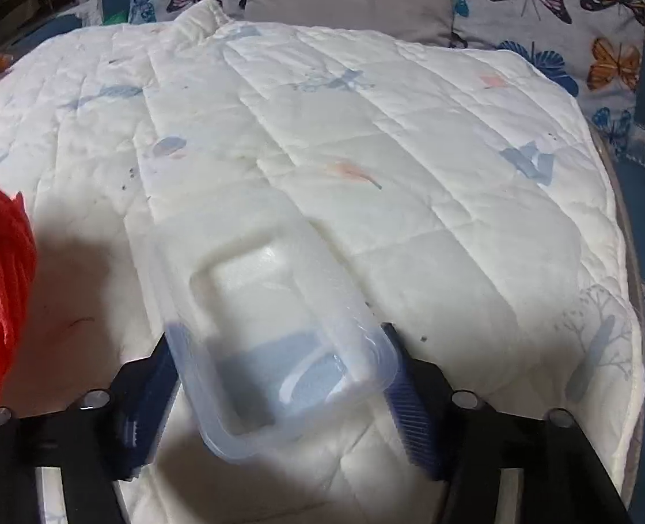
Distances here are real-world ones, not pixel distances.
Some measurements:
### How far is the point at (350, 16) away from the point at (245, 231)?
about 82.2cm

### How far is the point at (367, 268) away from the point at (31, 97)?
about 39.3cm

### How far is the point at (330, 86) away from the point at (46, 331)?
about 23.5cm

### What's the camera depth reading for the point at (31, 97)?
about 25.8cm

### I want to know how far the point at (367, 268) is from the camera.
about 14.8cm

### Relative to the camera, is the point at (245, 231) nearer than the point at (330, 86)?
yes

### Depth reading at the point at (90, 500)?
about 4.3cm

